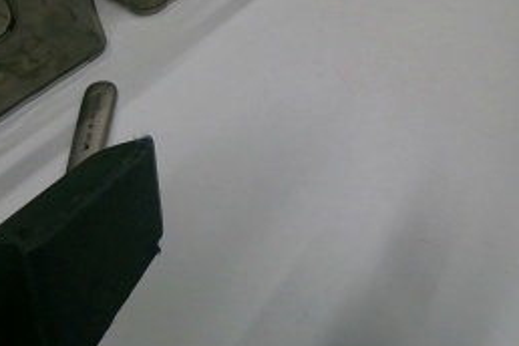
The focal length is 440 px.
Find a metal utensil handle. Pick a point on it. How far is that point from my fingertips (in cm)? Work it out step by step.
Where the fingertips would meet: at (357, 157), depth: about 11.4 cm
Metal utensil handle: at (93, 121), depth: about 17.3 cm
Forward = object depth - fingertip depth = 17.3 - 11.4 = 5.9 cm
Right of the fingertips: about -10.0 cm
Down from the fingertips: about -1.0 cm
Total distance = sqrt(forward^2 + right^2 + down^2) = sqrt(5.9^2 + (-10.0)^2 + (-1.0)^2) = 11.7 cm
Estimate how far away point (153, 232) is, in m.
0.085
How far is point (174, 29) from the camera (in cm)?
21.8
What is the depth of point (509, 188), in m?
0.177
